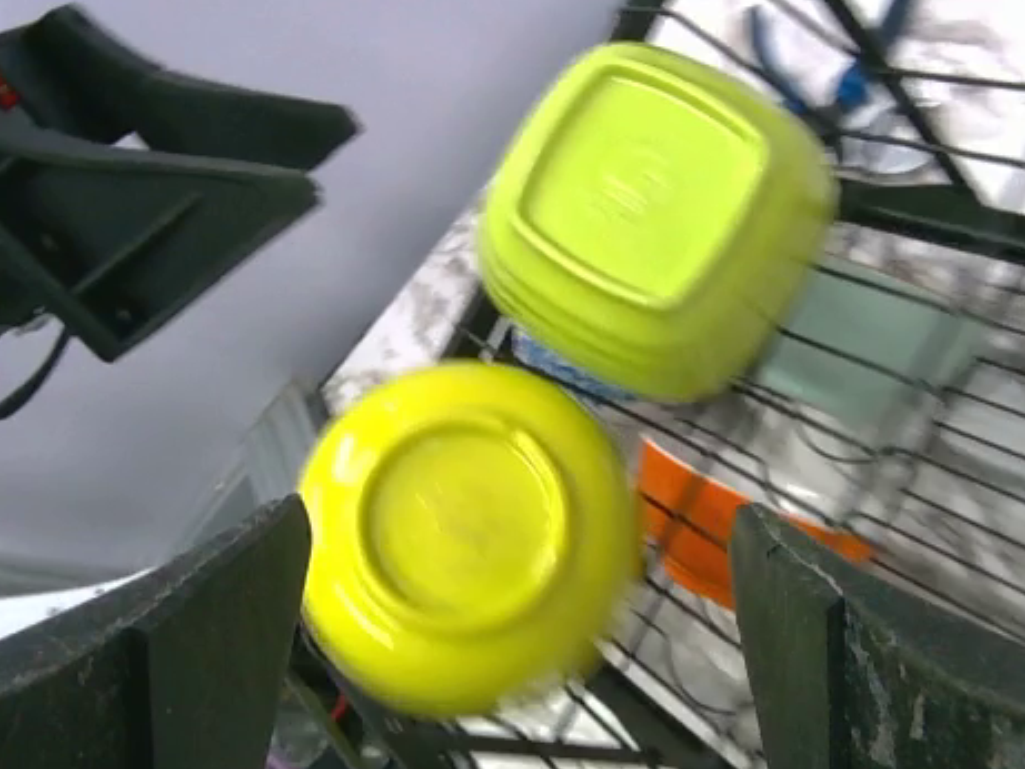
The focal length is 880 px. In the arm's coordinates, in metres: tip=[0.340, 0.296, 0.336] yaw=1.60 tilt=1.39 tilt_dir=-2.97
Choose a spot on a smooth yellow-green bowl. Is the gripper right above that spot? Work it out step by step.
Smooth yellow-green bowl: at (468, 496)
Where the gripper would land: (999, 715)
Offset right in the image ≈ -0.061 m
Offset up in the image ≈ 0.036 m
Image right, in the arm's axes = (cos(yaw), sin(yaw)) = (cos(1.60), sin(1.60)) = (-0.029, 1.000)
Image up, in the arm's axes = (-sin(yaw), cos(yaw)) = (-1.000, -0.029)
Move = offset right · image right + offset up · image up = -0.061 · (-0.029, 1.000) + 0.036 · (-1.000, -0.029) = (-0.034, -0.062) m
Target = tip + move = (0.340, 0.296) + (-0.034, -0.062) = (0.306, 0.234) m
Distance to move = √((-0.034)² + (-0.062)²) = 0.071 m
Lined up (within 0.02 m)? 0.071 ≥ 0.02, so no
